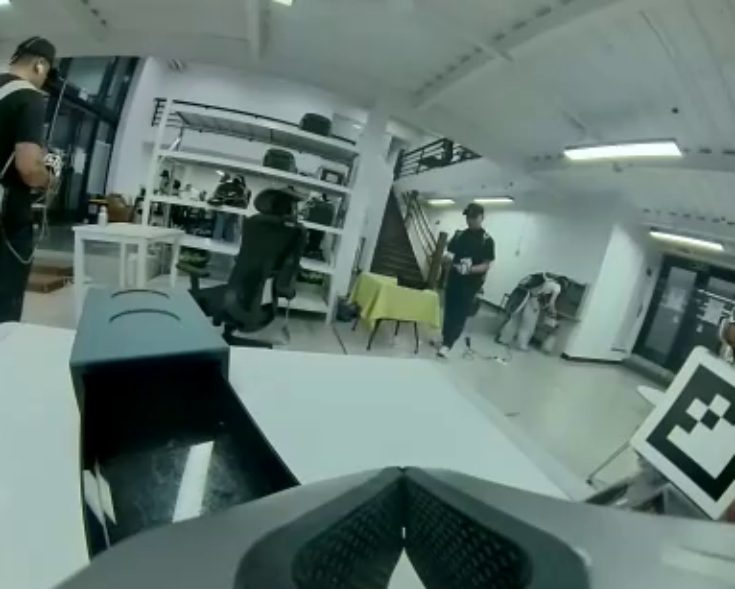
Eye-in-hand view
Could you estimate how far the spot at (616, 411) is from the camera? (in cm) 233.0 centimetres
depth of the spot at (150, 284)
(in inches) 102.1 inches
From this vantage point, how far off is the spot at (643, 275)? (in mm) 4104 millimetres
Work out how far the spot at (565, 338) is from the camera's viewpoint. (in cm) 398.1 centimetres
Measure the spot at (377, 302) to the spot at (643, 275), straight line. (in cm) 539.3 centimetres
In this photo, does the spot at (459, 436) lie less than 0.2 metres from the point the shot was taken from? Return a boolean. False
